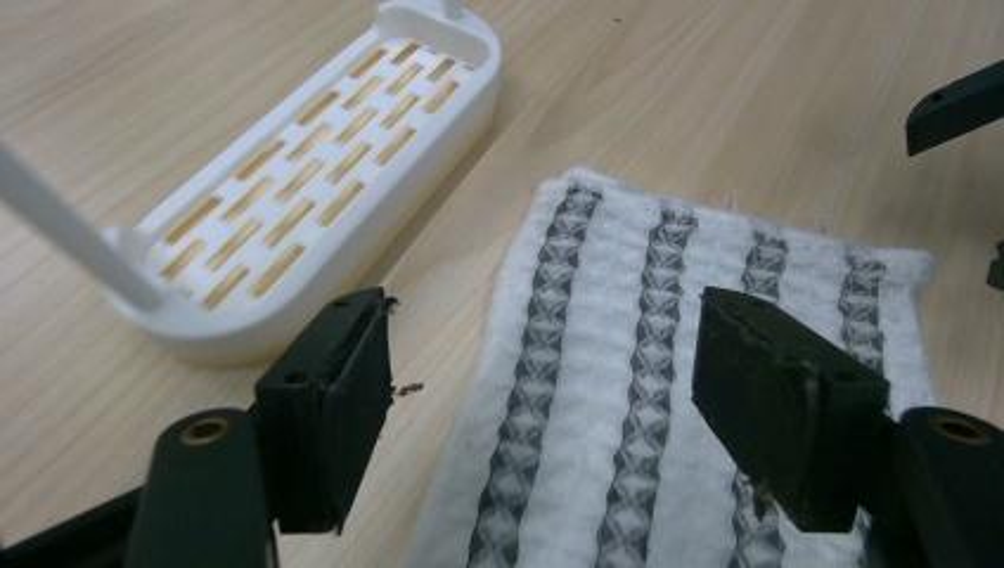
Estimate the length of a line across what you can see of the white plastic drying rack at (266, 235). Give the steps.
Actual span ≈ 13.9 cm
Edge pixels: (91, 269), (489, 118)
Span in pixels = sqrt((489 - 91)^2 + (269 - 118)^2) = 426 px
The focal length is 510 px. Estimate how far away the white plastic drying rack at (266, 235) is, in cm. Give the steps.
Depth = focal length * actual span / span in pixels = 510 * 13.9 / 426 = 16.6 cm
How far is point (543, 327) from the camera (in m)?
0.17
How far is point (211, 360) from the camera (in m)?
0.15
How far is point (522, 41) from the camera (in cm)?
24.2
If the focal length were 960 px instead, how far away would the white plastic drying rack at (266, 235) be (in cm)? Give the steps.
Depth = focal length * actual span / span in pixels = 960 * 13.9 / 426 = 31.3 cm
